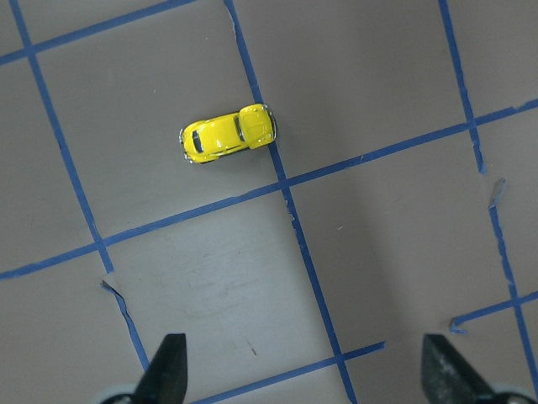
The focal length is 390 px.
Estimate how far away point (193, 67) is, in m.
0.465
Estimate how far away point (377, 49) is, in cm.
46.6
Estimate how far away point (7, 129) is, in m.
0.467
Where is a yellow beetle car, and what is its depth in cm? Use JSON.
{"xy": [249, 128], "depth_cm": 44.4}
